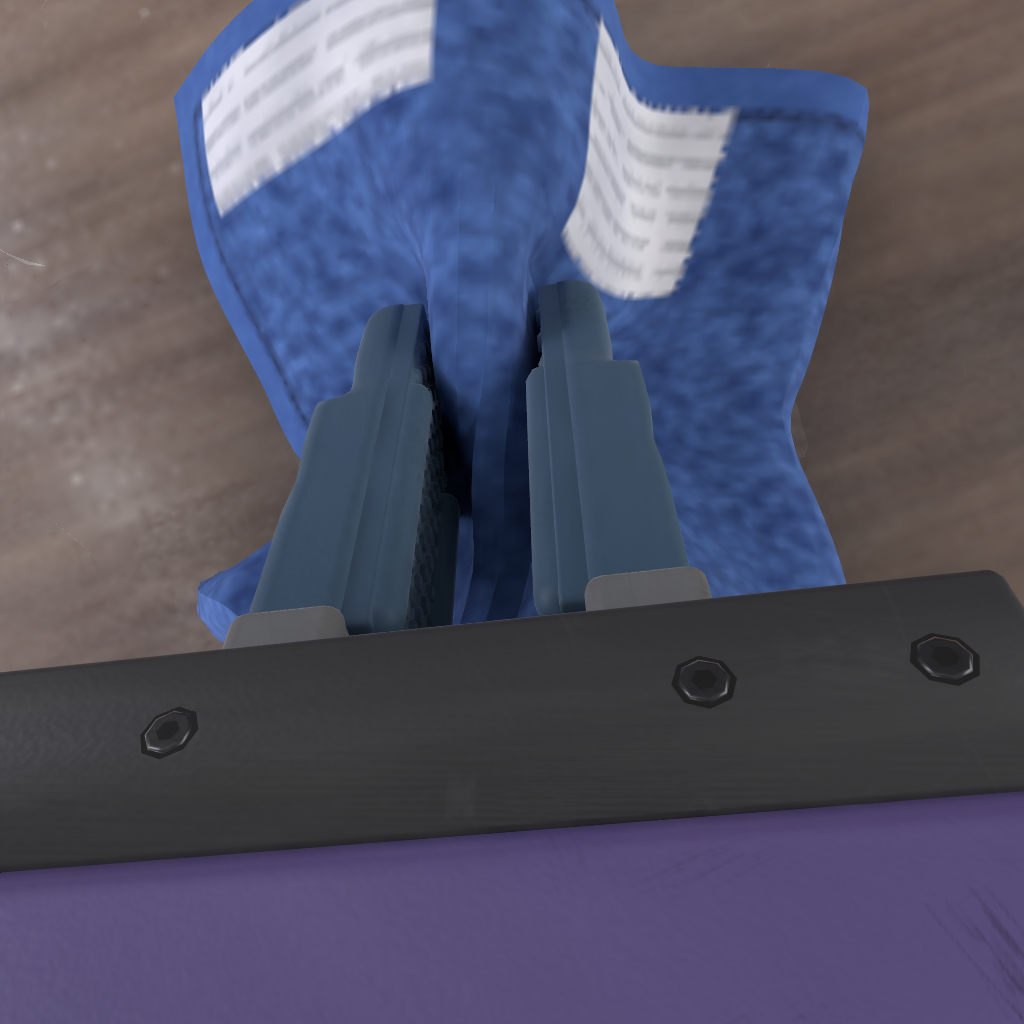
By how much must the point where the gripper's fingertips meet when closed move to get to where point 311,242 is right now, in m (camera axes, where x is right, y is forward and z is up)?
(-0.034, 0.001, 0.022)

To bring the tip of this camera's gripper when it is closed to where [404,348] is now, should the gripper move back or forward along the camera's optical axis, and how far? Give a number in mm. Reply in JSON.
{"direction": "back", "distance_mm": 21}

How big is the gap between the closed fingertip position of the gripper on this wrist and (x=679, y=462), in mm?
42

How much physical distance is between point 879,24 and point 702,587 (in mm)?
165

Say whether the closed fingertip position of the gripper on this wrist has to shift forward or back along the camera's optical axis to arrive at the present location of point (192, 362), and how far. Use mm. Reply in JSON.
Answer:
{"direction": "forward", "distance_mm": 43}

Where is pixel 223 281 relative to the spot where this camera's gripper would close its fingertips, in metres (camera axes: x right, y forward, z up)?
(-0.057, 0.018, 0.020)

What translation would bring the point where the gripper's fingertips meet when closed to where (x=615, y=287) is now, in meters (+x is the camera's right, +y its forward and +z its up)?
(0.024, 0.006, 0.015)

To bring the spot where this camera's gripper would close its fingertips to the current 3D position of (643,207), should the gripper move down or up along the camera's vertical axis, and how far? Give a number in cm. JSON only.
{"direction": "up", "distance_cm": 3.2}

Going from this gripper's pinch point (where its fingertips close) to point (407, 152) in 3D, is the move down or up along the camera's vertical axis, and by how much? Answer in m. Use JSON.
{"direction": "up", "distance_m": 0.028}

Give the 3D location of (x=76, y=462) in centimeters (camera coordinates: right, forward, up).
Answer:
(-10.6, 19.6, 1.2)

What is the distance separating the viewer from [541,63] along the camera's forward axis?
127mm

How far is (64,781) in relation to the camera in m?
0.06

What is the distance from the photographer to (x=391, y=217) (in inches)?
5.40

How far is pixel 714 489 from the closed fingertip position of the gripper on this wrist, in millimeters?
50

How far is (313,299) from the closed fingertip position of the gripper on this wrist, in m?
0.04

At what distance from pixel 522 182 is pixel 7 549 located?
0.518 ft

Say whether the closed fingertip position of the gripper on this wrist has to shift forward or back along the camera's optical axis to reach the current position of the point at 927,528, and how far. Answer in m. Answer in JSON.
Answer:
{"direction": "forward", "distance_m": 0.026}

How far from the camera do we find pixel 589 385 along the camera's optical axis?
0.11 metres

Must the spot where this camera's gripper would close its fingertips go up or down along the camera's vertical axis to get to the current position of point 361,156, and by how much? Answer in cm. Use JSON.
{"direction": "up", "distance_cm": 3.2}

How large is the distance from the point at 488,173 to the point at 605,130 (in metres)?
0.03
